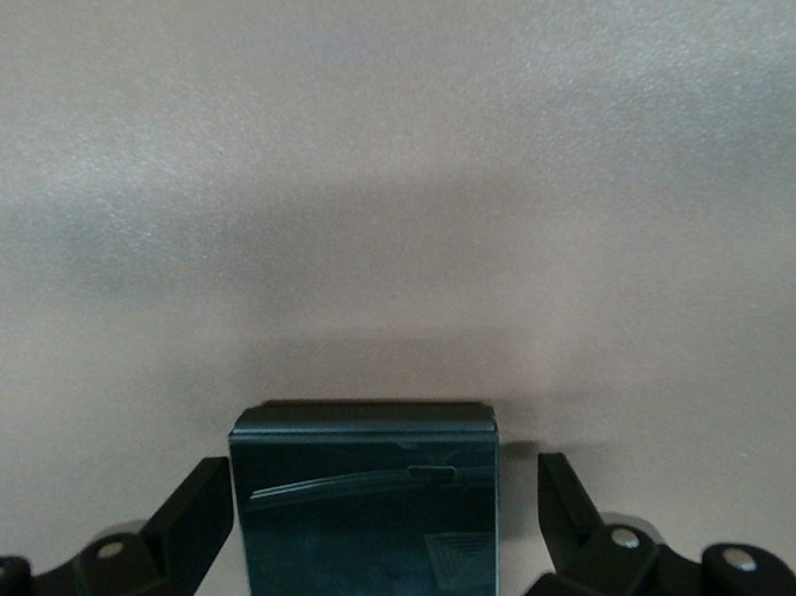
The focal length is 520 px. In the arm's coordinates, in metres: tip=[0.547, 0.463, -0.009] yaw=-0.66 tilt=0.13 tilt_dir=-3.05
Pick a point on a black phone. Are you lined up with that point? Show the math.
Black phone: pixel (364, 510)
Where the gripper would land: (385, 464)
Error right in the picture ≈ -0.001 m
Error up in the picture ≈ 0.006 m (measured parallel to the ground, though from here the point appears below the landing spot)
Picture right, in the arm's axes = (cos(yaw), sin(yaw)) = (cos(-0.66), sin(-0.66)) = (0.790, -0.613)
Picture up, in the arm's axes = (-sin(yaw), cos(yaw)) = (0.613, 0.790)
Move = error right * picture right + error up * picture up = -0.001 * (0.790, -0.613) + 0.006 * (0.613, 0.790) = (0.003, 0.005) m
Goal = tip + move = (0.547, 0.463) + (0.003, 0.005) = (0.550, 0.468) m
Distance to move = sqrt(0.003^2 + 0.005^2) = 0.006 m
Lined up (within 0.02 m)? 0.006 < 0.02, so yes
